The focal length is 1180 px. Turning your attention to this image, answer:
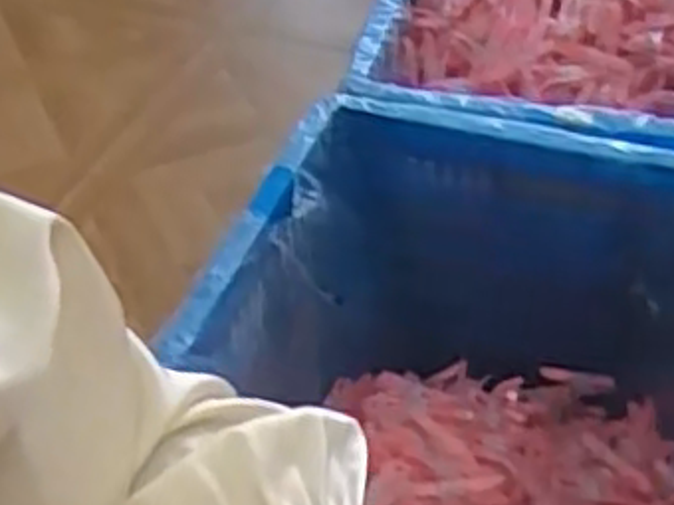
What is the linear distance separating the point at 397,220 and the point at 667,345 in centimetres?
27.4

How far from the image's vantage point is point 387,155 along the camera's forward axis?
1.091 metres

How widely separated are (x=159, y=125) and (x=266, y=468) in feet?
4.646

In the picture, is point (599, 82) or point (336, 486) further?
point (599, 82)

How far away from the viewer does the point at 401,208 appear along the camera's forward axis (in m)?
1.112

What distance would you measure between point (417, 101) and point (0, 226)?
757 millimetres

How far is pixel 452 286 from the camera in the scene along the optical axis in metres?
1.134

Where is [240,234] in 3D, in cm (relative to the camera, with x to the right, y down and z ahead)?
(-7.5, -1.5, 95.4)

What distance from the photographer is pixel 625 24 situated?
45.40 inches

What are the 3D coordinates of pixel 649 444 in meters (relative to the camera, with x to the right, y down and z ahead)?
(0.280, 0.173, 1.048)

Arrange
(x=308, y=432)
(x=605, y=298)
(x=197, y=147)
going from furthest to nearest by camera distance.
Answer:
(x=197, y=147) → (x=605, y=298) → (x=308, y=432)

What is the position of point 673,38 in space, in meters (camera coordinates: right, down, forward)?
(0.344, -0.219, 1.177)

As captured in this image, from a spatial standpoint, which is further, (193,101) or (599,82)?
(193,101)

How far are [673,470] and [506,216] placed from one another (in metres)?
0.271

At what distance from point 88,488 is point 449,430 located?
718 millimetres

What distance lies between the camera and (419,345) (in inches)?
46.75

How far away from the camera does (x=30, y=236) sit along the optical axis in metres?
0.343

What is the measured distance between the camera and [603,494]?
956 mm

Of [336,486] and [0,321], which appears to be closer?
[0,321]

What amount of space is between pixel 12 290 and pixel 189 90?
143.0cm

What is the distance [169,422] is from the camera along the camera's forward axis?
1.195 ft

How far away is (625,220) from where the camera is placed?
1.054 meters

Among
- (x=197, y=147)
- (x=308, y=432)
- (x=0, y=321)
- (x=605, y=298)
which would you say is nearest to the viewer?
(x=0, y=321)
